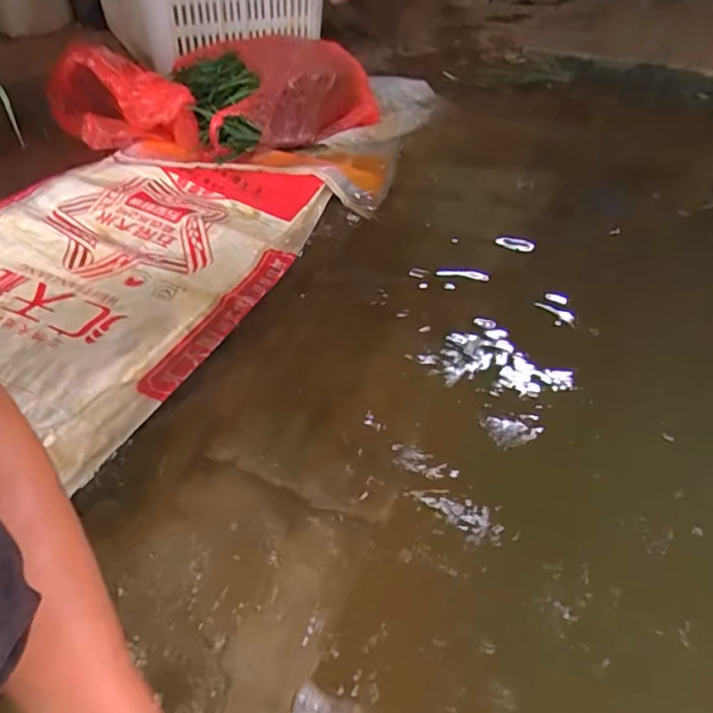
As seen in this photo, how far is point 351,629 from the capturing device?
18.34 inches

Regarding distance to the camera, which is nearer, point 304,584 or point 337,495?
point 304,584

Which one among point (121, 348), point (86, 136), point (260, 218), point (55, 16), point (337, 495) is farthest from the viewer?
point (55, 16)

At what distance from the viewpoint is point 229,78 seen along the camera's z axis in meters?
1.05

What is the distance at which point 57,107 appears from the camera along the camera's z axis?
1027 mm

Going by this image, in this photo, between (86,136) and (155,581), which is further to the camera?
(86,136)

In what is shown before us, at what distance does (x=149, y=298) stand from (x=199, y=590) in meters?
0.41

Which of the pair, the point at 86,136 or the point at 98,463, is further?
the point at 86,136

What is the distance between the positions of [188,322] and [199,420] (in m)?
0.14

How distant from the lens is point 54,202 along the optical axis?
870mm

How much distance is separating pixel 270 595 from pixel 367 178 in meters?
0.77

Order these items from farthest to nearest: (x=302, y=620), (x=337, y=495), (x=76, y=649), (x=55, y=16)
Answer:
1. (x=55, y=16)
2. (x=337, y=495)
3. (x=302, y=620)
4. (x=76, y=649)

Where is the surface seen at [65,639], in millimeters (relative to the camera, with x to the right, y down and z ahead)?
(-171, 167, 321)

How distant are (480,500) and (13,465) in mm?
407

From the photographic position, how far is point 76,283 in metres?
0.75

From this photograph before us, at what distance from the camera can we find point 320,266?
2.904 ft

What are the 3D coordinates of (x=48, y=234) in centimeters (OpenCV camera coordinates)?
(-45.8, -18.1, 81.1)

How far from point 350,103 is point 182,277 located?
63.8 centimetres

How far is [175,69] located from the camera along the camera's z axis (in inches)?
47.25

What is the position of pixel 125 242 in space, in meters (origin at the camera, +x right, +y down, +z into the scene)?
(-0.347, -0.171, 0.818)

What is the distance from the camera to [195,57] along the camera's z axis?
3.749ft

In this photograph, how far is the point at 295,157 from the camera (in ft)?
3.38

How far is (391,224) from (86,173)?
52.4 cm
